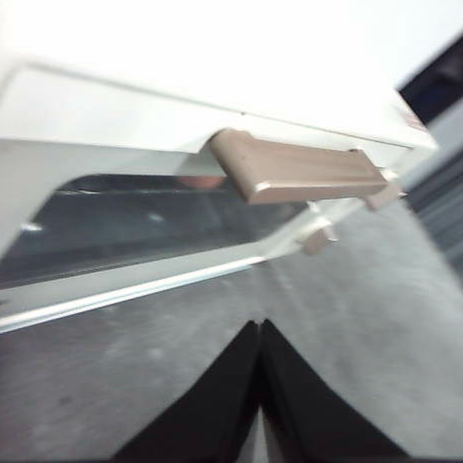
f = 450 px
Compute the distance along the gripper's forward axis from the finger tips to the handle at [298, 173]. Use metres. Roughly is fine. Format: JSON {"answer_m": 0.07}
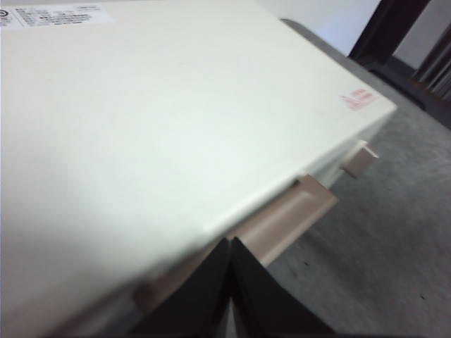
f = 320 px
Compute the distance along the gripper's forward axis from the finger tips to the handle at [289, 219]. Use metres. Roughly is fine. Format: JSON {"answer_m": 0.06}
